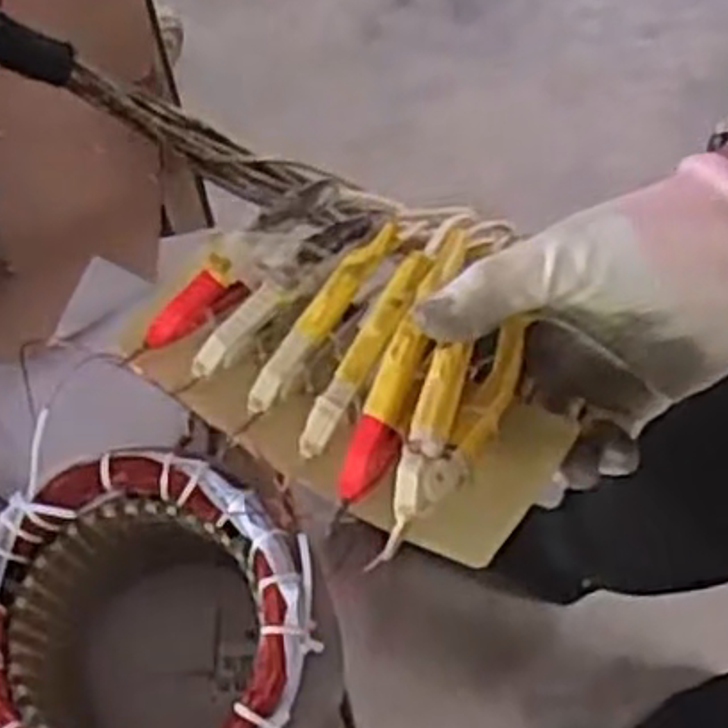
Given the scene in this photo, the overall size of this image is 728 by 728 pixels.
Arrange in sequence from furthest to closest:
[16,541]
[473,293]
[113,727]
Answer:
[113,727], [16,541], [473,293]

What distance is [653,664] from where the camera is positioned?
1.470 meters

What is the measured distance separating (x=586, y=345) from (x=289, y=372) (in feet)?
0.390

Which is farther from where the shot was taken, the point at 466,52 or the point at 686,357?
the point at 466,52

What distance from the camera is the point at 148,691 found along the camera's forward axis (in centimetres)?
60.4

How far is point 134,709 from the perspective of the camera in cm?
59.9

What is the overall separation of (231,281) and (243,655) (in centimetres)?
23.3

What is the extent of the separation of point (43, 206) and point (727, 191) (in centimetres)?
41.9

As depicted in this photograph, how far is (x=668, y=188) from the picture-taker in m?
0.446

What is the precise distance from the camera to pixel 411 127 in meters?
1.795

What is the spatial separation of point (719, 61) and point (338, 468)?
4.989ft

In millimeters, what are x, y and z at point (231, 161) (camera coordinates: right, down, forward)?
(-79, -121, 685)

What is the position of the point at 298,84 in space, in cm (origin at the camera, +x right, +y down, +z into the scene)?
(-10.2, -44.0, 181.5)

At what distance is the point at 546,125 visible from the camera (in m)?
1.783

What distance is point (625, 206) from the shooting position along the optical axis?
1.453 ft

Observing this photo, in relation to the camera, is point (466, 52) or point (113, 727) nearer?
point (113, 727)

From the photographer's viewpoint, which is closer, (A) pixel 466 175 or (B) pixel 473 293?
(B) pixel 473 293

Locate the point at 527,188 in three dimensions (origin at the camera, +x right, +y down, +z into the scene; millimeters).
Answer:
(244, -266, 1777)

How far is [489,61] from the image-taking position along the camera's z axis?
1.820m

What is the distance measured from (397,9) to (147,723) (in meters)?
1.479

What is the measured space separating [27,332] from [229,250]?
10.50 inches

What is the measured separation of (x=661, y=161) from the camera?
5.790 ft

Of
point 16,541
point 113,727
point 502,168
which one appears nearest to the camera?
point 16,541
